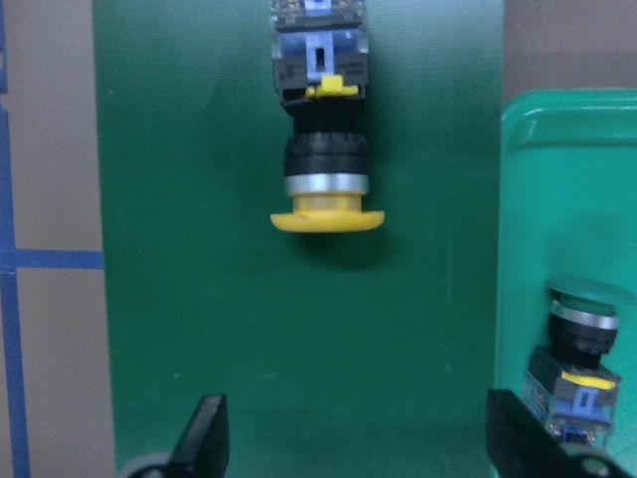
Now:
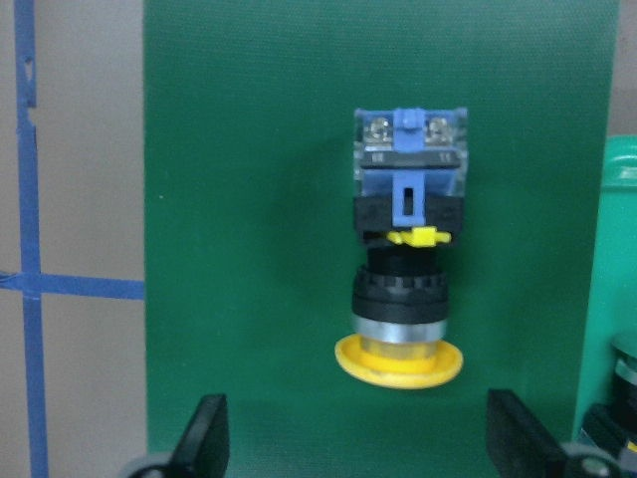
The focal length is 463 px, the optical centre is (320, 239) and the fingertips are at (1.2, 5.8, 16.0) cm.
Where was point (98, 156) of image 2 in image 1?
[65, 135]
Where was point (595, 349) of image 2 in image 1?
[533, 295]
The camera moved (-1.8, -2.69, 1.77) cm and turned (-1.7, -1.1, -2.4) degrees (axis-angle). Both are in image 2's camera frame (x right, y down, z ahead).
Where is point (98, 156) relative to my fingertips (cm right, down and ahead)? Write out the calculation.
Match in image 1: (65, 135)
Lens distortion: small
With the camera's turn undone = (65, 135) rotated by (1.7, 1.1, 2.4) degrees = (79, 111)
Disparity in y = 111 - 156 = -45 px
Pixels from centre = 111 - 239 = -128 px
Depth = (focal length * move down - pixels from centre * move ahead) / disparity = (463 * (-2.69) - (-128) * 1.77) / (-45) = (-1245.47 - (-226.56)) / (-45) = -1018.91 / (-45) = 22.6 cm
Right of the camera = (x - centre x) * depth / focal length = (98 - 320) * 22.6 / 463 = -10.8 cm
Down from the camera = (y - centre y) * depth / focal length = (156 - 239) * 22.6 / 463 = -4.1 cm
From the fingertips = (right, down, depth) - fingertips = (-10.8, -4.1, 22.6) - (1.2, 5.8, 16.0) = (-12.0, -9.9, 6.6) cm
Would closing now pinch that exact spot? no
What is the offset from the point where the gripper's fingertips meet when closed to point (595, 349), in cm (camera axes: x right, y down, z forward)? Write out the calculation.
Match in image 1: (533, 295)
Lens distortion: small
With the camera's turn undone = (533, 295) rotated by (1.7, 1.1, 2.4) degrees = (541, 291)
Disparity in y = 291 - 349 = -58 px
Pixels from centre = 291 - 239 = 52 px
Depth = (focal length * move down - pixels from centre * move ahead) / disparity = (463 * (-2.69) - 52 * 1.77) / (-58) = (-1245.47 - 92.04) / (-58) = -1337.51 / (-58) = 23.1 cm
Right of the camera = (x - centre x) * depth / focal length = (595 - 320) * 23.1 / 463 = 13.7 cm
Down from the camera = (y - centre y) * depth / focal length = (349 - 239) * 23.1 / 463 = 5.5 cm
From the fingertips = (right, down, depth) - fingertips = (13.7, 5.5, 23.1) - (1.2, 5.8, 16.0) = (12.5, -0.3, 7.1) cm
Would closing now pinch that exact spot? no
